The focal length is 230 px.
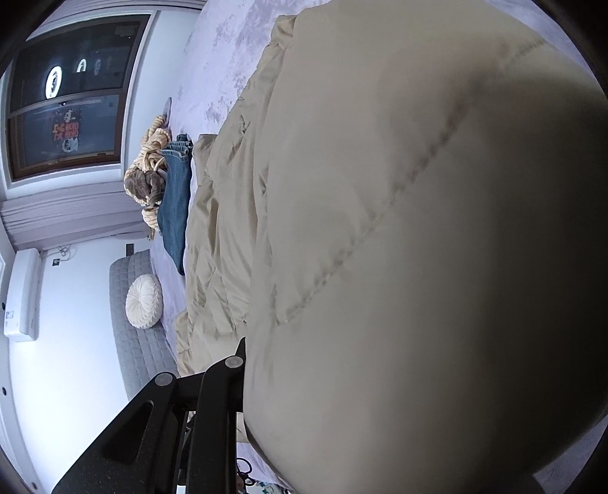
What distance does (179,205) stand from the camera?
24.95 inches

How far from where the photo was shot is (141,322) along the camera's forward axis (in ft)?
4.072

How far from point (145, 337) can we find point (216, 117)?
1.524 metres

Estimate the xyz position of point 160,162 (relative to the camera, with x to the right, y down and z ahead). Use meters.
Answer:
(-0.567, -0.395, 0.787)

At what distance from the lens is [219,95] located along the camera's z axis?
1.124 ft

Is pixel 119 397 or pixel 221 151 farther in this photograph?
pixel 119 397

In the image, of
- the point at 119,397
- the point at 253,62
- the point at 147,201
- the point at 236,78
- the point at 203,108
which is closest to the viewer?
the point at 253,62

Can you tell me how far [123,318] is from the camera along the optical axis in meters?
1.318

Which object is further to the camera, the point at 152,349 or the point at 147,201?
the point at 152,349

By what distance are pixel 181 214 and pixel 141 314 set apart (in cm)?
102.5

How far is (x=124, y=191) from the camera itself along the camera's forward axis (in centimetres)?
160.3

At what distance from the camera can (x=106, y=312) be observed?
1435mm

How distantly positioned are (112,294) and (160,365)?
722 mm

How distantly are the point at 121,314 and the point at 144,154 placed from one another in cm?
118.2

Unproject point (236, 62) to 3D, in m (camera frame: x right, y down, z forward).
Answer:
(-0.104, -0.337, 0.286)

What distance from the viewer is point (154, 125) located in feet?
3.173

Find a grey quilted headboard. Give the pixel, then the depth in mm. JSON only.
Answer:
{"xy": [133, 342], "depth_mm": 1248}

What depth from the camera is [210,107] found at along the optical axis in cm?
37.5
